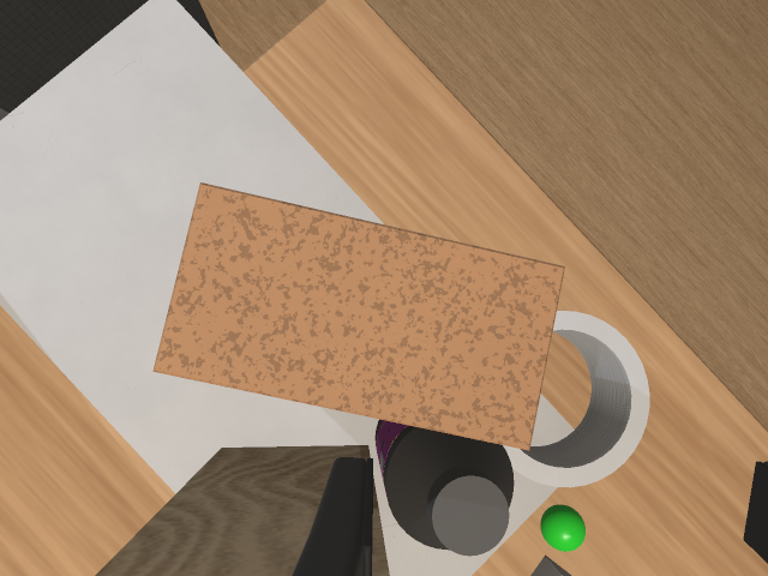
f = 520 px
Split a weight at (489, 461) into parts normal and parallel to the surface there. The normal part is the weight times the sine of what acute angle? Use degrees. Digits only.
33
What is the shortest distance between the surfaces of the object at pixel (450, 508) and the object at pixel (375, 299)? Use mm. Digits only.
5
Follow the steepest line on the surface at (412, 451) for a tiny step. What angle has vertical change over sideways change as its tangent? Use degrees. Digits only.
57
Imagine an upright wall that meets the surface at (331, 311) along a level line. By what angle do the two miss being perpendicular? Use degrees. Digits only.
0
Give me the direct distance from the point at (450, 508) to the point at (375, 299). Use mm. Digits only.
94
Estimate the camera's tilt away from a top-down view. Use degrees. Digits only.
5
